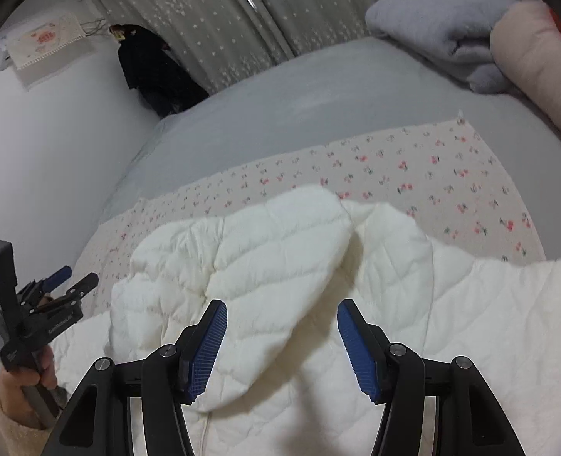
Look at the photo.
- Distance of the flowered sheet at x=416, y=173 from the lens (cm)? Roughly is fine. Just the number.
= 24
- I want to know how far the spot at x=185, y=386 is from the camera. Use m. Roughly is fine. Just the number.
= 0.06
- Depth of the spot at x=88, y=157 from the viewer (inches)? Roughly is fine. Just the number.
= 45
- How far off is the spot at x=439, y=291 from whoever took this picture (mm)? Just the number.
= 153
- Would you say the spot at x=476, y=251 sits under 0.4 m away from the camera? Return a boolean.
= True
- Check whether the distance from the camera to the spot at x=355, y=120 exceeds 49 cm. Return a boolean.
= False
